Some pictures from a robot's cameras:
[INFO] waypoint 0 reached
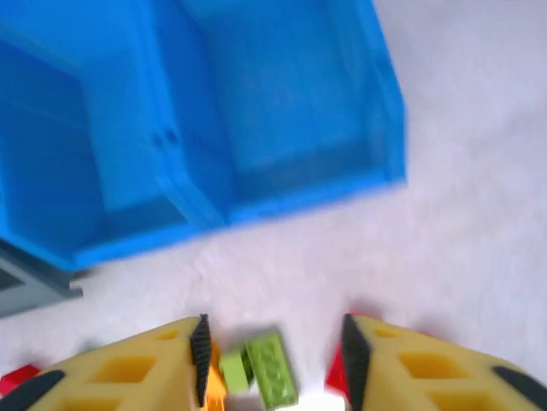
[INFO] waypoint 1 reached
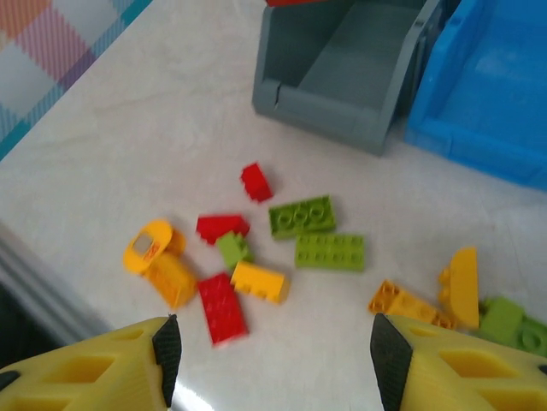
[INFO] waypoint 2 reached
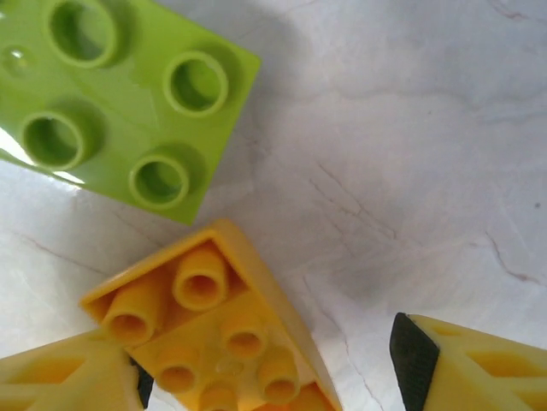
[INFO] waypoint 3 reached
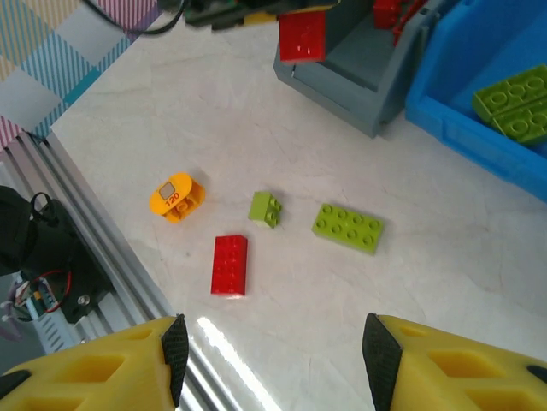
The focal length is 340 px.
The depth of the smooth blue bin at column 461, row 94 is 35.2 centimeters.
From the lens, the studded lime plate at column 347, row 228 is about 32.8 centimeters away.
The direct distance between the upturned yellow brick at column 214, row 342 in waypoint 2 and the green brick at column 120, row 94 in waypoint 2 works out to 5.1 centimeters.
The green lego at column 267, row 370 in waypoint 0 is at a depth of 30.3 centimeters.
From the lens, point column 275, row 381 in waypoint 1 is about 29.4 centimeters away.
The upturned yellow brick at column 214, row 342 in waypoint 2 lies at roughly 7.0 centimeters from the camera.
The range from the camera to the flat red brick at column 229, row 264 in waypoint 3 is 35.8 centimeters.
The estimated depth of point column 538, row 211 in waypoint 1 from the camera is 30.0 centimeters.
